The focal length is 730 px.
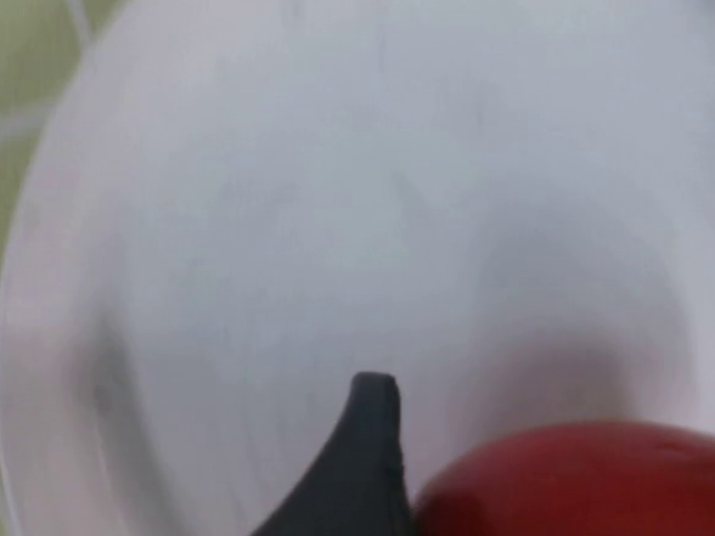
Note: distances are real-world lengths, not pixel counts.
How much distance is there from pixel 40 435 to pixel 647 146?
0.424ft

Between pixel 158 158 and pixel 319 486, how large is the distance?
8.7cm

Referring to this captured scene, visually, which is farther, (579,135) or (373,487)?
(579,135)

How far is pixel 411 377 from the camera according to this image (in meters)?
0.151

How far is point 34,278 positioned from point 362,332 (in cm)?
6.3

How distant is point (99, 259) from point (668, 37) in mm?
116

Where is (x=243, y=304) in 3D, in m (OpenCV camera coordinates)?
(-0.023, 0.008, 0.150)

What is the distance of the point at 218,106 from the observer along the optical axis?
14.2 centimetres

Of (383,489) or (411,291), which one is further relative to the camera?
(411,291)

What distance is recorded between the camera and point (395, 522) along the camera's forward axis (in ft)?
0.226

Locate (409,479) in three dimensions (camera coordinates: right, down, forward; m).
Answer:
(0.005, 0.022, 0.078)

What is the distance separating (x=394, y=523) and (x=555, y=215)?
90 mm

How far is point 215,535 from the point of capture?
15.8 centimetres

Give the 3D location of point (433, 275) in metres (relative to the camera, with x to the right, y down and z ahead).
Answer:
(0.015, 0.001, 0.147)

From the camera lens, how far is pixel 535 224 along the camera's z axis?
0.145 meters

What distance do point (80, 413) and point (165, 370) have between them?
0.061 ft

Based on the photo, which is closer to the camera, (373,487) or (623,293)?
(373,487)

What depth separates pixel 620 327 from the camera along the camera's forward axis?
14.7 cm

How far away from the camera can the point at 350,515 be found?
7.0cm

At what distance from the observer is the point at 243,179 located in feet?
0.479

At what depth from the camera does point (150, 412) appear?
0.506 ft
